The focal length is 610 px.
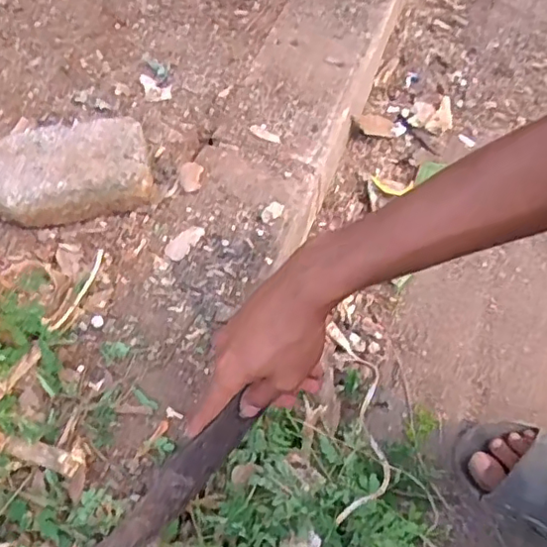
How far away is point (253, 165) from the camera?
734 mm

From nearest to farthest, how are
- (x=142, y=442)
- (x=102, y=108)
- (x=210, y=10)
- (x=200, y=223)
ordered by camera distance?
(x=142, y=442) → (x=200, y=223) → (x=102, y=108) → (x=210, y=10)

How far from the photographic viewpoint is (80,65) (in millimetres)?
860

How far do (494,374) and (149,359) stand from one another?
1.282ft

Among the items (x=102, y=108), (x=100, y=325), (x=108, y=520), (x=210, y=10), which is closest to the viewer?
(x=108, y=520)

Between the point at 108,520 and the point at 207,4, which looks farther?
the point at 207,4

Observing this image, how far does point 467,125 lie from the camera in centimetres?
92.5

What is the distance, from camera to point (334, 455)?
24.84 inches

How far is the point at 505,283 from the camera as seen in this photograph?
30.18 inches

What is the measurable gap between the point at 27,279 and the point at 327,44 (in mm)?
526

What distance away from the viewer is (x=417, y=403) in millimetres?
681

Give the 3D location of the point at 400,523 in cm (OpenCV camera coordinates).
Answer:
(12.3, 24.3, 59.4)

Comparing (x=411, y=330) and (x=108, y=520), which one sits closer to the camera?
(x=108, y=520)

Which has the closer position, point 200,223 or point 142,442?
point 142,442

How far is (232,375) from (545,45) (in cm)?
85.7

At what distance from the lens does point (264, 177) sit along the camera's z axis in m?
0.723

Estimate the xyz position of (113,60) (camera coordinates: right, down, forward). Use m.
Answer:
(-0.231, -0.306, 0.866)

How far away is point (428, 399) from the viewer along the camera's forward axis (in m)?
0.684

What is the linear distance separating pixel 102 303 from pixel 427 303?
0.391m

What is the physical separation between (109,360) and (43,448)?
0.117 meters

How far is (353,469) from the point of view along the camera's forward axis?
0.628m

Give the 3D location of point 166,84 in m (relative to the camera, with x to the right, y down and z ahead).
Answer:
(-0.146, -0.258, 0.826)

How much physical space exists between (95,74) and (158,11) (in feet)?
0.536
